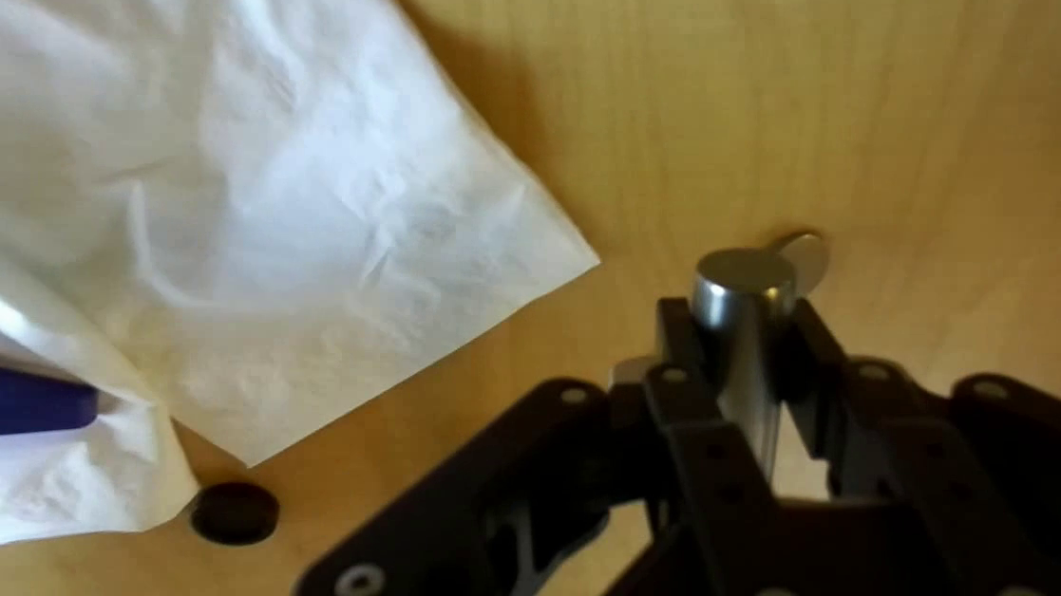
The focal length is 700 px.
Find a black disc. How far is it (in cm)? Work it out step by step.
Location: (235, 512)
Edge pixels: (234, 481), (234, 546)
Apparent size = 546 - 481 = 65 px
Actual size ≈ 2.7 cm
Distance = focal length · actual size / apparent size = 700 · 2.7 / 65 = 29.1 cm
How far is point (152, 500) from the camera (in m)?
0.259
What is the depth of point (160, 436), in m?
0.251
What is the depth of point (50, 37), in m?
0.158
